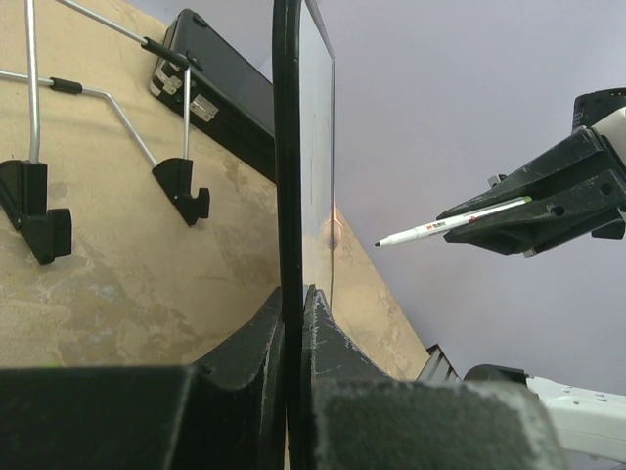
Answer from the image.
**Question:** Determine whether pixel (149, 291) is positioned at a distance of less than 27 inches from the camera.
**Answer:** Yes

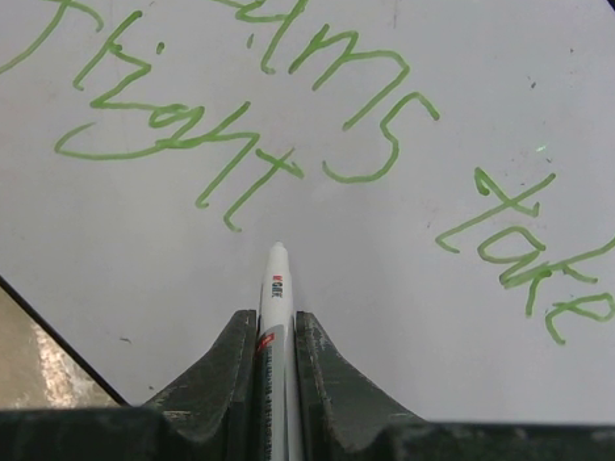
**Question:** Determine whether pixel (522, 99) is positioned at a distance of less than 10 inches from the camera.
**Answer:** Yes

